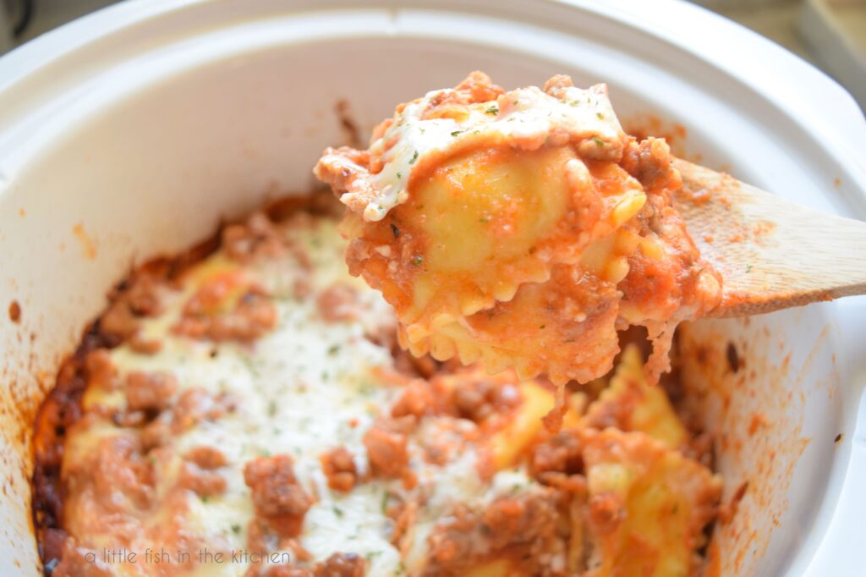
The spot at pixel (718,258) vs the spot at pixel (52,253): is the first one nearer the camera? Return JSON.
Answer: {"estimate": true}
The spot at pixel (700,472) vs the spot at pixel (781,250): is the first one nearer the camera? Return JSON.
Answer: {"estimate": false}
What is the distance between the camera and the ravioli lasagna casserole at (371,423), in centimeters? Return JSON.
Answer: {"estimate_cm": 37.6}
